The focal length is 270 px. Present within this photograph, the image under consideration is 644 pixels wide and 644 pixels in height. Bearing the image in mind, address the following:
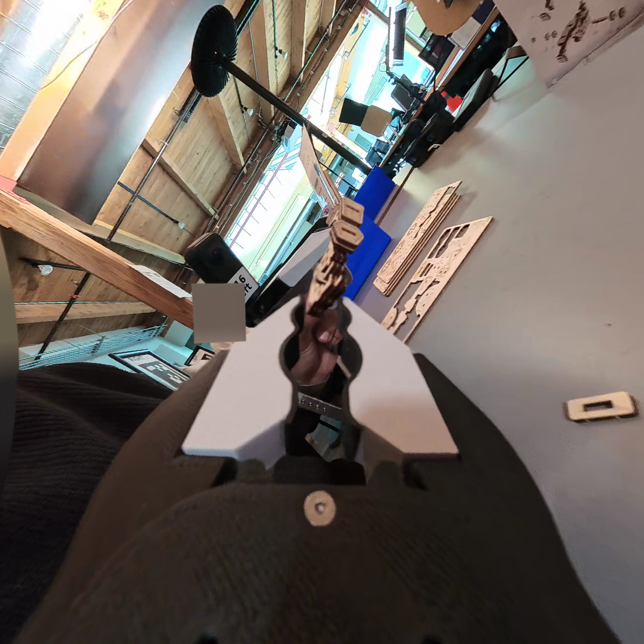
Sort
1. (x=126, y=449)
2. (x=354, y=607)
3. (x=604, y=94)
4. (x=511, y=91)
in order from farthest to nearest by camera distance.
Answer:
(x=511, y=91), (x=604, y=94), (x=126, y=449), (x=354, y=607)

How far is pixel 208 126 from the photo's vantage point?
4.358 m

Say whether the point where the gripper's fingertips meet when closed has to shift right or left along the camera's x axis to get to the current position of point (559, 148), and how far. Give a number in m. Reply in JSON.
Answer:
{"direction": "right", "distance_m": 0.200}

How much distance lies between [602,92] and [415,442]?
0.330 m

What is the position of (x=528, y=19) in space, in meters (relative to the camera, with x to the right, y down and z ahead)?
(0.209, -0.306, 0.273)

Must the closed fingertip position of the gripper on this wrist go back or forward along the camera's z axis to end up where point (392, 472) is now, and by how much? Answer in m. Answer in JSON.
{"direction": "back", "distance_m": 0.094}

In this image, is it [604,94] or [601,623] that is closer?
[601,623]

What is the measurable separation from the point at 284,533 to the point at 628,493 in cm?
11.7

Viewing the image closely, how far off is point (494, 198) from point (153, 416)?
1.121 ft

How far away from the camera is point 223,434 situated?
0.220 feet

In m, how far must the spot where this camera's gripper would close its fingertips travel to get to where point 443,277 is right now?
0.180

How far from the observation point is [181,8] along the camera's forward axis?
2041 mm

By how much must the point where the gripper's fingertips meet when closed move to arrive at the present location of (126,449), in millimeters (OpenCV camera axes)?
(-46, 45, -89)

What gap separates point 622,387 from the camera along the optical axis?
10.5cm

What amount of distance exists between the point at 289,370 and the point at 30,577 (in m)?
0.200

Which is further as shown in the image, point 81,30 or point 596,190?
point 81,30

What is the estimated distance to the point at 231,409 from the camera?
0.073m

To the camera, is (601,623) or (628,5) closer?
(601,623)

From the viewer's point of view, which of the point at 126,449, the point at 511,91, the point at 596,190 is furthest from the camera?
the point at 511,91

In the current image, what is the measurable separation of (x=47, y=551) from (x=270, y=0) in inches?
241.60

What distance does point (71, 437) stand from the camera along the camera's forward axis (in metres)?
0.232

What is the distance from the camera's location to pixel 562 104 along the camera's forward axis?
0.261 m

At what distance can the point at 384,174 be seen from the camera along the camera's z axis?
3.335 feet

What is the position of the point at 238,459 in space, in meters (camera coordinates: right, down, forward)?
(-0.019, 0.032, 0.063)

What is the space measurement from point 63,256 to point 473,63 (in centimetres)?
299.8

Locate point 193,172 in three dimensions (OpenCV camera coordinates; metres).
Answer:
(-2.228, -2.582, 4.679)

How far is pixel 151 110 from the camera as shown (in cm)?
209.3
